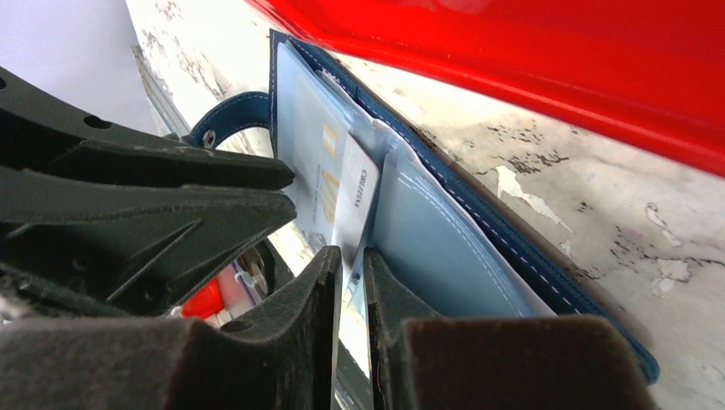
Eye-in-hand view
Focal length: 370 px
To tow the card holder at (238, 114) further from the centre of the photo, which side of it should the rope be tied to, right or left?
Left.
To move the card holder at (238, 114) closer to the middle of the picture, which way would it have to go, left or right?
Right.
